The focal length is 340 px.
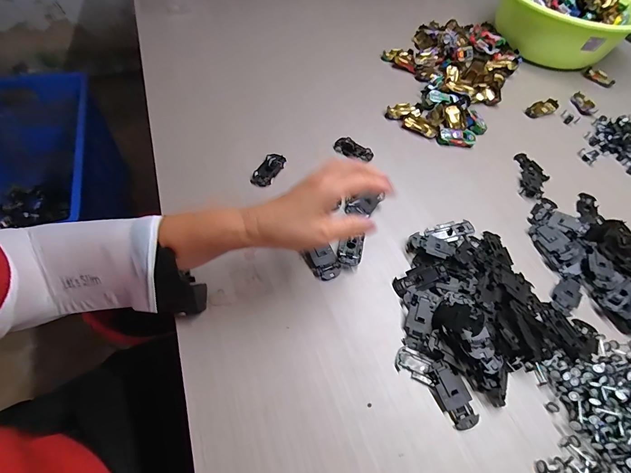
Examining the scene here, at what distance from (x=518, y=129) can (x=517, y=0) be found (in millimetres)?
309

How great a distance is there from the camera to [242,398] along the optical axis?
333 millimetres

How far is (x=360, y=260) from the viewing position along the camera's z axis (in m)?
0.43

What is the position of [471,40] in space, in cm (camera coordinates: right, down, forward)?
(33.3, -41.9, 72.4)

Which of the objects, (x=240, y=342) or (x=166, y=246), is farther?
(x=240, y=342)

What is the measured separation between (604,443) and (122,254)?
19.45 inches

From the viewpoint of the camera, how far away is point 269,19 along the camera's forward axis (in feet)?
3.63

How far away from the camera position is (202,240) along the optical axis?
31.8cm

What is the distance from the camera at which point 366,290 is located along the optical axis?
41.3cm

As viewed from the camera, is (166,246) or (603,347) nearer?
(166,246)

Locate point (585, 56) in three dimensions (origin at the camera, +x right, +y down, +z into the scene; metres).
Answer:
(0.579, -0.386, 0.731)

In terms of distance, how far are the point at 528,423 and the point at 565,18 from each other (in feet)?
2.52

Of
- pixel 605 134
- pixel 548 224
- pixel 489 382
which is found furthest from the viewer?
pixel 605 134

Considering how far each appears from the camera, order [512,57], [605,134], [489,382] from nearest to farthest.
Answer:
[489,382]
[605,134]
[512,57]

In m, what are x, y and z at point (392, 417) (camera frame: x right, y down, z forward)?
(0.076, 0.178, 0.335)

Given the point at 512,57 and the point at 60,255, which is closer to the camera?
the point at 60,255

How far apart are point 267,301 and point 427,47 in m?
0.69

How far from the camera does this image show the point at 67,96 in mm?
1214

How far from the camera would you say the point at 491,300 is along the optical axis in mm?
387

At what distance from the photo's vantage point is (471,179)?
0.55 metres

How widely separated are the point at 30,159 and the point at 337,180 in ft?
5.12

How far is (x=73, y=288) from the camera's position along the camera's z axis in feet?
1.05

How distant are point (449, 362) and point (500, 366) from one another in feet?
0.17
